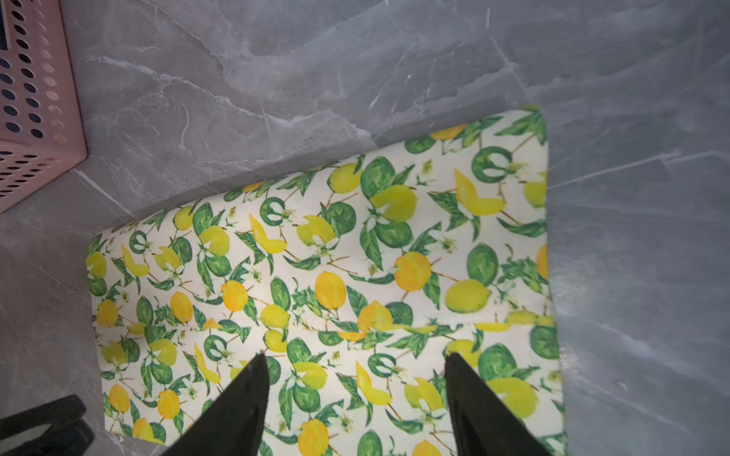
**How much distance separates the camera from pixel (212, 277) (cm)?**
19.7 centimeters or so.

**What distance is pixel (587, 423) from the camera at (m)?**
The camera is 0.150 meters from pixel (587, 423).

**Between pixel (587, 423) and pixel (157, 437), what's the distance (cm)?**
Estimated: 32.4 centimeters.

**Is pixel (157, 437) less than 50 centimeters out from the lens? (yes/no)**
Yes.

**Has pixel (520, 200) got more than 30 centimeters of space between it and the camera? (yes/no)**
No.

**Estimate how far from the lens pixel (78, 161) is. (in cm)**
That's 27.4 centimeters.

